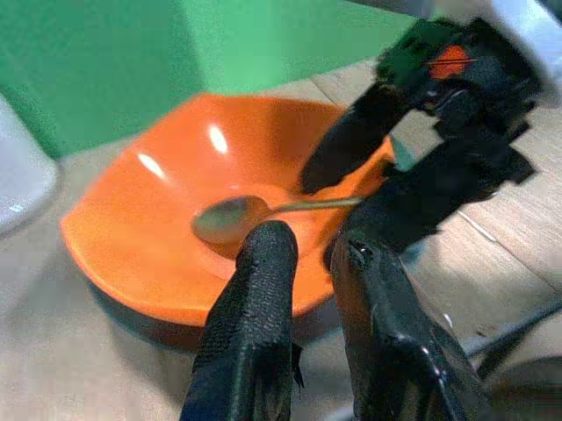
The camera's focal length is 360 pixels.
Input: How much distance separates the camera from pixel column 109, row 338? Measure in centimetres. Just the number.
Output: 22.0
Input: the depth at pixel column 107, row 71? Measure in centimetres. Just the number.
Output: 35.2
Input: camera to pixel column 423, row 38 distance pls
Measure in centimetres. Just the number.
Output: 13.8
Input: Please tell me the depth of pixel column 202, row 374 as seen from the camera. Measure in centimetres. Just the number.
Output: 5.7
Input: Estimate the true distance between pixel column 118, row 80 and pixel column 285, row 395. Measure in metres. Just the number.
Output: 0.379
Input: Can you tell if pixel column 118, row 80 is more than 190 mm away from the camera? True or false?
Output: true
